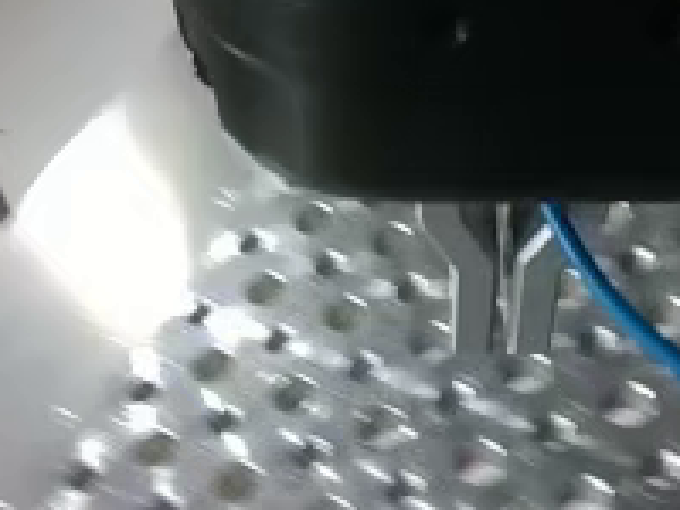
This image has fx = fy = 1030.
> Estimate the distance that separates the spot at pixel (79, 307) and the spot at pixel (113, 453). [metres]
0.040 m
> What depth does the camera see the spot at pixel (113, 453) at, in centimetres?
20.5 cm
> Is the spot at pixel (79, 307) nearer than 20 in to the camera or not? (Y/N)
Y
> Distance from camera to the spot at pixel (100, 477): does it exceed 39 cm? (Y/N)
N
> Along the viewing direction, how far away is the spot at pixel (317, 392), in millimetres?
201 mm
